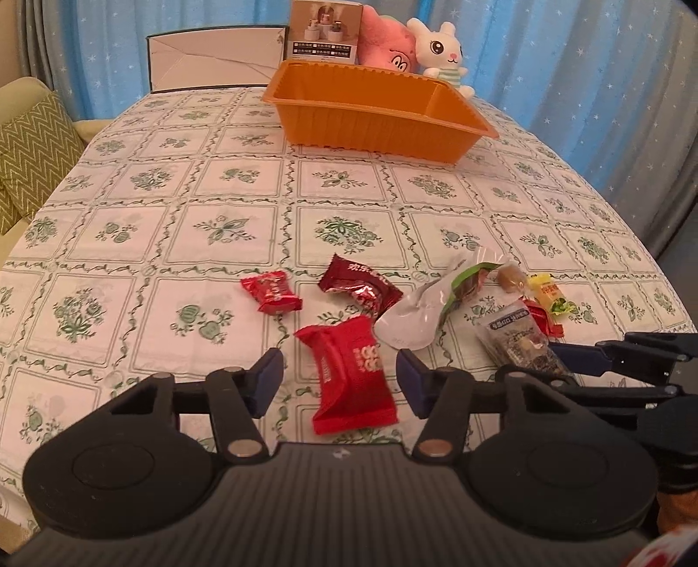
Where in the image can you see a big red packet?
(354, 371)

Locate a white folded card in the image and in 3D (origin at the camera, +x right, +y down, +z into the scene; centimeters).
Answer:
[218,57], at (-23.0, -41.0, 47.9)

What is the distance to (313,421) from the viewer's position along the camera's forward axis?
5.85 inches

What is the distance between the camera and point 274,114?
0.428m

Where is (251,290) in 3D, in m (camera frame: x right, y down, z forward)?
(-0.058, 0.009, 0.206)

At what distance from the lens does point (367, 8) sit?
47.3cm

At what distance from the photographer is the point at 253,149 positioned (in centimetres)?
35.0

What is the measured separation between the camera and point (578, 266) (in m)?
0.280

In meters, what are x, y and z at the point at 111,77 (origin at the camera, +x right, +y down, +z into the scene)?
(-0.860, -0.741, 0.815)

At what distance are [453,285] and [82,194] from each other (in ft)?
1.216

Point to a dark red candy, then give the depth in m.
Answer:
[360,286], 0.209 m

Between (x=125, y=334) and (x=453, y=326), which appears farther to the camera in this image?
(x=453, y=326)

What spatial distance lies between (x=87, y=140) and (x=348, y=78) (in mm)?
1042

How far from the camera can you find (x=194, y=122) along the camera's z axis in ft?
1.283

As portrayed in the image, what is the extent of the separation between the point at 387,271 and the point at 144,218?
8.50 inches

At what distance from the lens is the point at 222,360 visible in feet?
0.580

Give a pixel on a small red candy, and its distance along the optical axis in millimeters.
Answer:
(272,291), 193 millimeters

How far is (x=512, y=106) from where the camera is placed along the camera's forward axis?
2.623ft

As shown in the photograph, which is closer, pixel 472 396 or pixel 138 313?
pixel 472 396

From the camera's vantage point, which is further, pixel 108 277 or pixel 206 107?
pixel 206 107

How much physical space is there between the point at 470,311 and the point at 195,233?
8.73 inches
